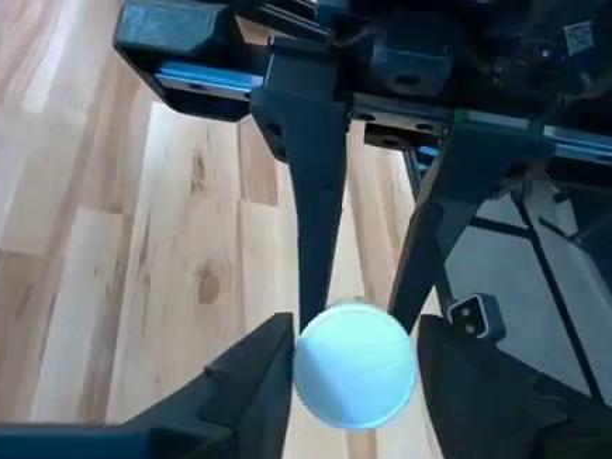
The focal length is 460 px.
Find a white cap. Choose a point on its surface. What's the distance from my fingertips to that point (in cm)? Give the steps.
Where the fingertips would meet: pixel (364, 337), depth ≈ 11.0 cm
White cap: pixel (355, 354), depth ≈ 9.8 cm
Forward = object depth − fingertip depth = 9.8 − 11.0 = -1.2 cm
Right of the fingertips ≈ -0.3 cm
Down from the fingertips ≈ 0.2 cm
Straight-line distance = √(forward² + right² + down²) = √((-1.2)² + (-0.3)² + 0.2²) = 1.3 cm
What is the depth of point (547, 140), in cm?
14.3
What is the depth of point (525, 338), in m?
1.67
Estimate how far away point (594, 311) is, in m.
1.93
